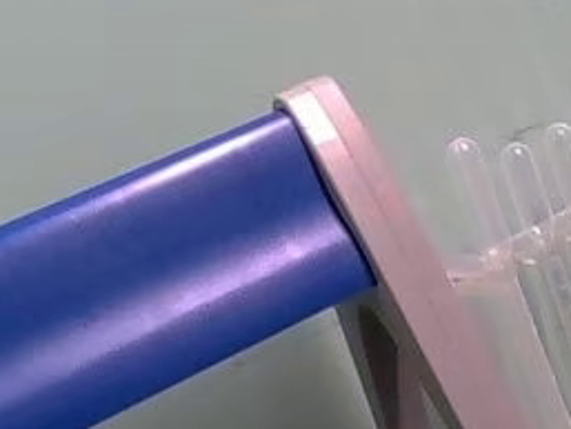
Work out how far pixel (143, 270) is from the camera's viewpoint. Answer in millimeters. 294 mm
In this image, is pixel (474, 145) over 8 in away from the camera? Yes
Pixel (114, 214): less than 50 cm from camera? Yes
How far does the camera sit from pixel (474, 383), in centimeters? 30.8 cm
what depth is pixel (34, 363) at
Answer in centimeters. 27.8 cm
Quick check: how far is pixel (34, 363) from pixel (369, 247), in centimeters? 11.6 cm
